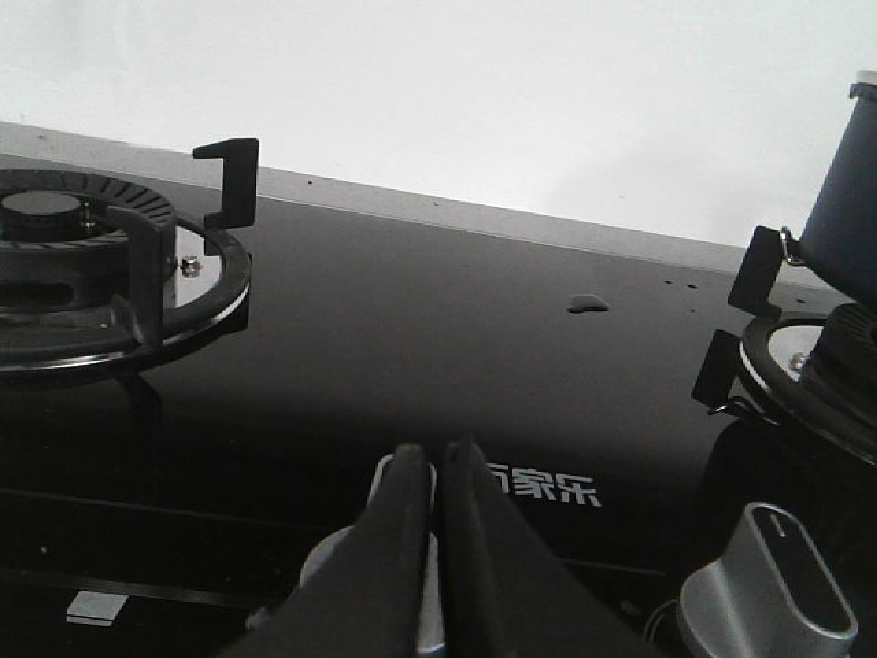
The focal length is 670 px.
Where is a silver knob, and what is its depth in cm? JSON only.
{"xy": [770, 592], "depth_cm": 16.6}
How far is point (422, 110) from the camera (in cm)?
53.4
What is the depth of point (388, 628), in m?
0.07
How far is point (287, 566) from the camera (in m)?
0.19
